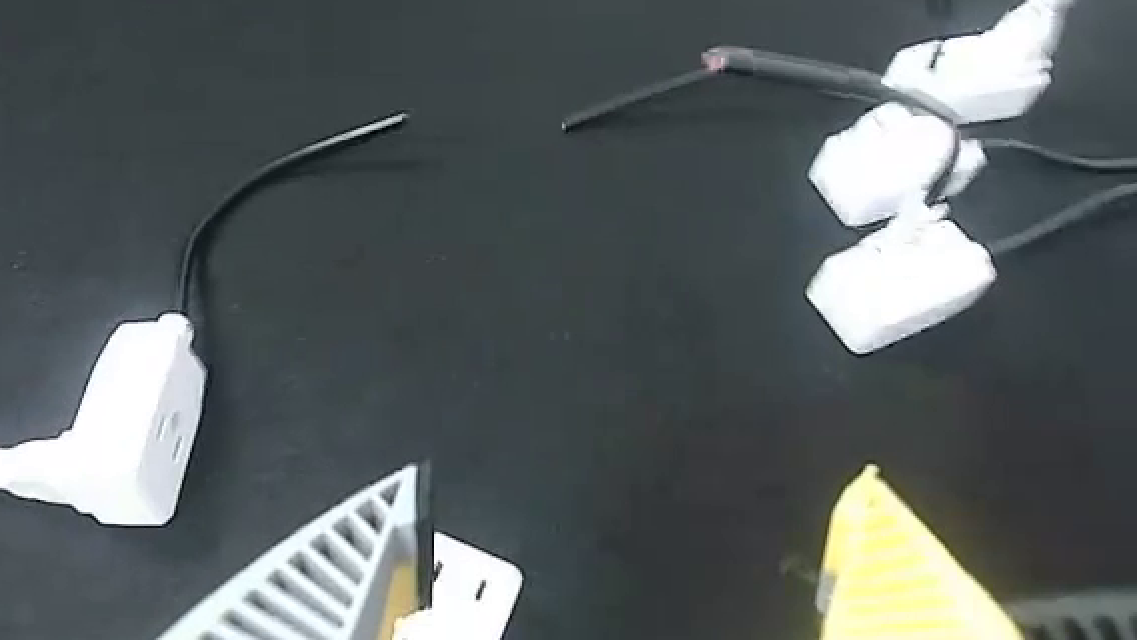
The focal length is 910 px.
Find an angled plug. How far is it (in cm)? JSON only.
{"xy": [118, 469], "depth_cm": 22.7}
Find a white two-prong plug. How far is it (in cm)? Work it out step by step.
Location: (918, 271)
Opposite edges: (829, 325), (969, 238)
Size in the image = sqrt((969 - 829)**2 + (325 - 238)**2) = 165 px
Actual size ~ 5.2 cm
Distance = focal length * actual size / size in the image = 910 * 5.2 / 165 = 28.7 cm
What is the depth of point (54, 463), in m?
0.230
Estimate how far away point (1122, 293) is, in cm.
31.4
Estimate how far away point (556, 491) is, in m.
0.262
